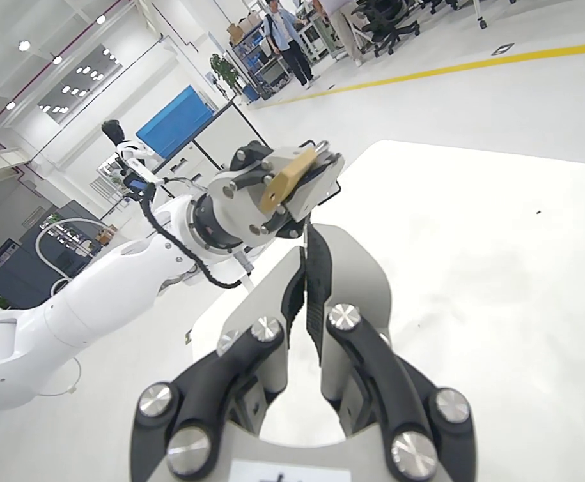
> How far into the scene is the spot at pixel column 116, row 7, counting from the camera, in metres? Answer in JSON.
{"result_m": 5.467}
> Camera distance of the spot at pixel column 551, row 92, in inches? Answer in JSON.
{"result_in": 60.8}
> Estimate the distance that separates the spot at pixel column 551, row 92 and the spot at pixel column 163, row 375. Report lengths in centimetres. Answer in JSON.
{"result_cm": 289.0}
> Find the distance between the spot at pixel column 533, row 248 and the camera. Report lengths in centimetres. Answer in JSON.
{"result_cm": 30.8}
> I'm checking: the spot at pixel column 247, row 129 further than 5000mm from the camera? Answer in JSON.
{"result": false}
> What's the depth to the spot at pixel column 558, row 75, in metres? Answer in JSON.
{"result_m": 1.596}
